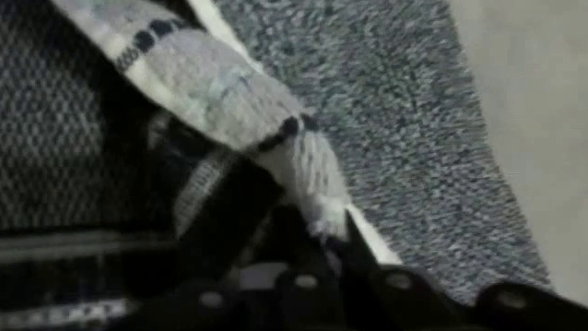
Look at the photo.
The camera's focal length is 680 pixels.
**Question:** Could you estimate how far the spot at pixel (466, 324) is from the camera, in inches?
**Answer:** 4.5

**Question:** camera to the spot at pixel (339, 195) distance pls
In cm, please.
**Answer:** 16.0

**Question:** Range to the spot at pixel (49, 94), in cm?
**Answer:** 17.0

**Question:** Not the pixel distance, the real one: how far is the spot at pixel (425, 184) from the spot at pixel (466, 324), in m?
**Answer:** 0.117

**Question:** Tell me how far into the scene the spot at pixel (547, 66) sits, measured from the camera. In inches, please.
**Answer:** 14.1

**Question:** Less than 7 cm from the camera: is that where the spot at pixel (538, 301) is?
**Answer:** Nope.

